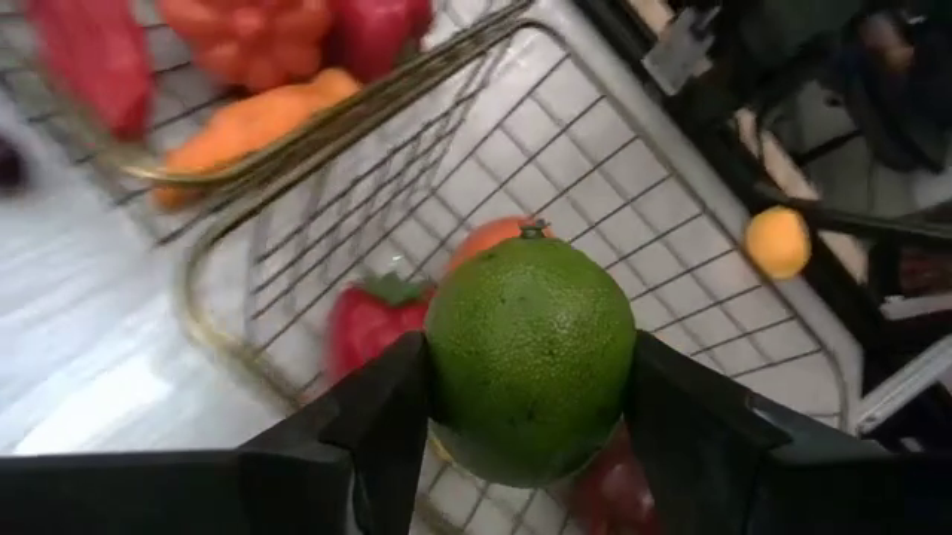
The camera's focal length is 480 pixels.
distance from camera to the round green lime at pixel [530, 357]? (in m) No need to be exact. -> 0.09
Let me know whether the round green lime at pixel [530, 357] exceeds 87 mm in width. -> No
